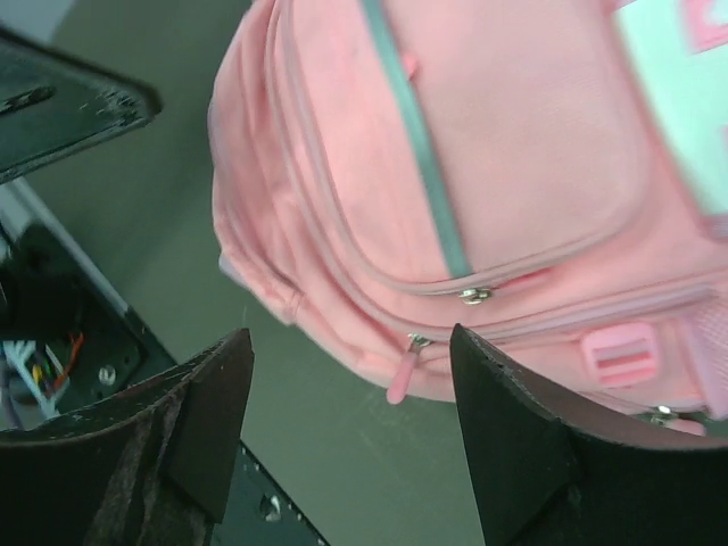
How far into the scene is the point at x=446, y=211, counting from the camera, in inches? No need to be exact. Format: JSON
Answer:
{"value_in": 9}
How far from the camera would you say the bag at x=501, y=148 is, in inches? No need to be exact. Format: JSON
Answer:
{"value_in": 8}
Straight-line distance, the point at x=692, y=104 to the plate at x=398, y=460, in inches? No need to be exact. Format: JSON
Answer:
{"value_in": null}
Please determine how far apart the point at x=449, y=290 and the point at x=206, y=39 are. (in inches) No need to be exact. Format: JSON
Answer:
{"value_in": 14}
